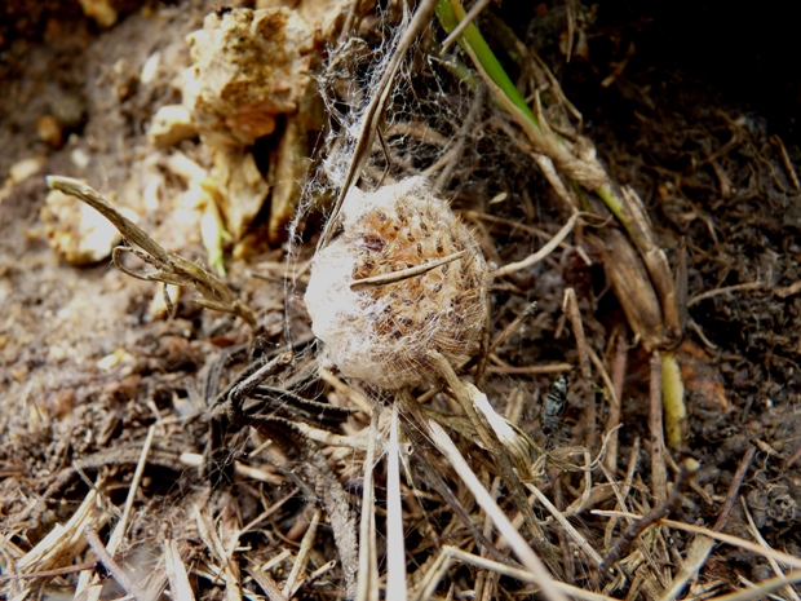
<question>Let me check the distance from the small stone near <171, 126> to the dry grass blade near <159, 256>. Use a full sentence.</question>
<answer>The 3D distance between the small stone near <171, 126> and the dry grass blade near <159, 256> comes to 26 mm.</answer>
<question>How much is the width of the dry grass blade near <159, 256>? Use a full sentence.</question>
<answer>The real width of the dry grass blade near <159, 256> is roughly 3 mm.</answer>
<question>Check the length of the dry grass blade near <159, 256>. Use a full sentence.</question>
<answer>The longest side of the dry grass blade near <159, 256> is approximately 23 mm.</answer>
